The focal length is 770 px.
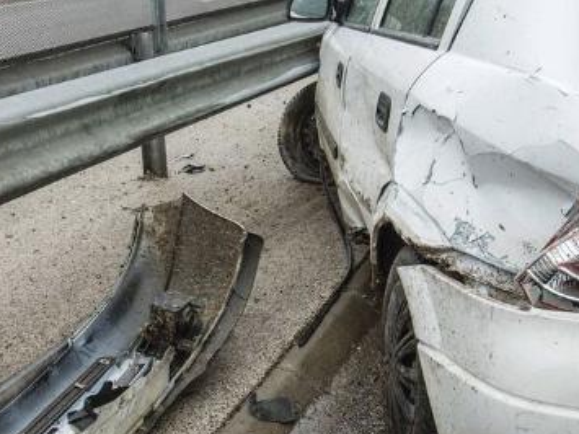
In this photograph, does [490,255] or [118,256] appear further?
[118,256]

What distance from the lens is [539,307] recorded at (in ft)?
5.43

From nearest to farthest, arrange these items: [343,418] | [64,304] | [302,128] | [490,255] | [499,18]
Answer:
[490,255], [499,18], [343,418], [64,304], [302,128]

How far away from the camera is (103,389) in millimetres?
2446

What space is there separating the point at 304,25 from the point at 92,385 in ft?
8.93

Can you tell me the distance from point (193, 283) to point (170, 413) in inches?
24.2

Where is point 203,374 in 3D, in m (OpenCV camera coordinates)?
(-0.32, 0.57, 2.78)

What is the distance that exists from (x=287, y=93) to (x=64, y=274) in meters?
4.14

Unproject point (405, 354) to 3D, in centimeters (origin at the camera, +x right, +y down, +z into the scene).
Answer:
(34, 40, 226)

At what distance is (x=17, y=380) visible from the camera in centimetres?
240

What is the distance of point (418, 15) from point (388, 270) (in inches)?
38.8

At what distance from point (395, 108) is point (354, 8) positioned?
142 centimetres

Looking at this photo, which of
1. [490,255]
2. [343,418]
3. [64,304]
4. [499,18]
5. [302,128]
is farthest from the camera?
[302,128]

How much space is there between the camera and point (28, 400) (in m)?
2.40

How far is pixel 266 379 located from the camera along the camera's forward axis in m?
2.90

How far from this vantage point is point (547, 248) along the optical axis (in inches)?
65.9

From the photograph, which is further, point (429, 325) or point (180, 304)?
point (180, 304)

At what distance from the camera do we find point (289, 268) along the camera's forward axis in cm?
377

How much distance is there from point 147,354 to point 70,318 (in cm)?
72

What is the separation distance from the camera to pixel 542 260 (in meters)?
1.68

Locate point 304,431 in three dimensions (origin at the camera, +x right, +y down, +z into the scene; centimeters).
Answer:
(5, 73, 262)

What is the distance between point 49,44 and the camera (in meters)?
3.91

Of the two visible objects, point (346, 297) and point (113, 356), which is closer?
point (113, 356)
